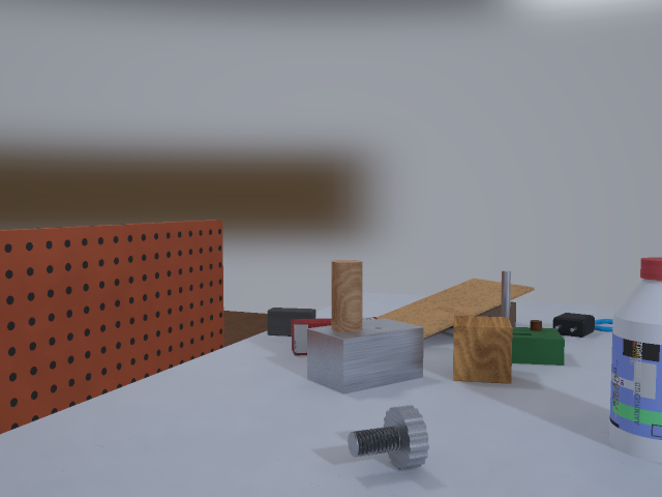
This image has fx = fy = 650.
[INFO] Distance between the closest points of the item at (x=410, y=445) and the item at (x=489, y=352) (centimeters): 19 centimetres
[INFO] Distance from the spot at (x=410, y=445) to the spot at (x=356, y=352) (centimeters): 19 centimetres
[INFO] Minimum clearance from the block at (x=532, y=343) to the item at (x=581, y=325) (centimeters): 8 centimetres
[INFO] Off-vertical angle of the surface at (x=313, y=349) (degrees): 0°
